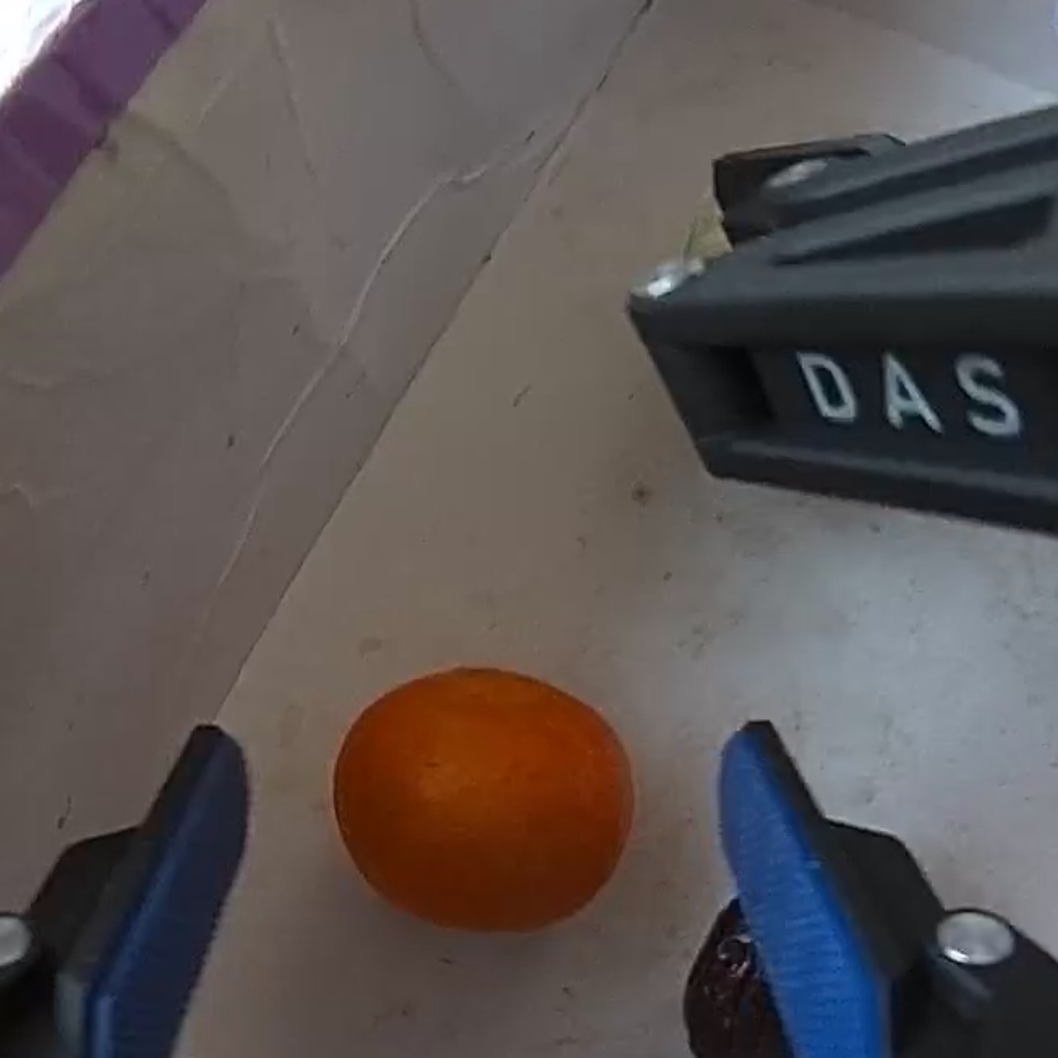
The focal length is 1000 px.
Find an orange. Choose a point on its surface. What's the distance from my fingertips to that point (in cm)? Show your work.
Where the fingertips would meet: at (485, 760), depth ≈ 13.1 cm
Orange: at (477, 791), depth ≈ 12.9 cm
Ahead = object depth - fingertip depth = 12.9 - 13.1 = -0.2 cm
Right of the fingertips ≈ -0.1 cm
Down from the fingertips ≈ 0.4 cm
Straight-line distance = sqrt(ahead^2 + right^2 + down^2) = sqrt((-0.2)^2 + (-0.1)^2 + 0.4^2) = 0.5 cm
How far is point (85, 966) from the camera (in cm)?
7.1
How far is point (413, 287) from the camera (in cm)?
18.5
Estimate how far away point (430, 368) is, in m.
0.200
